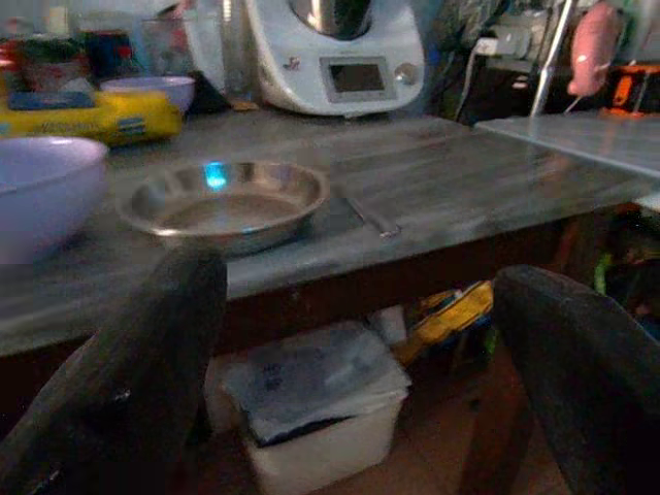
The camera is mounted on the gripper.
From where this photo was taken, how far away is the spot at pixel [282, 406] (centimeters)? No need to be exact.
76 centimeters.
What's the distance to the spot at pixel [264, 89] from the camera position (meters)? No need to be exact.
0.73 meters.
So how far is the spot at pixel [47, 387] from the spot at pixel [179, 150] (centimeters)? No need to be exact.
53 centimeters.
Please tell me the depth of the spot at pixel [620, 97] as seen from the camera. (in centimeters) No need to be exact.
78 centimeters.
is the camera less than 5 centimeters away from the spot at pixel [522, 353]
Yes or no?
No.
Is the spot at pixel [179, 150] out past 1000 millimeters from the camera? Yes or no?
No.
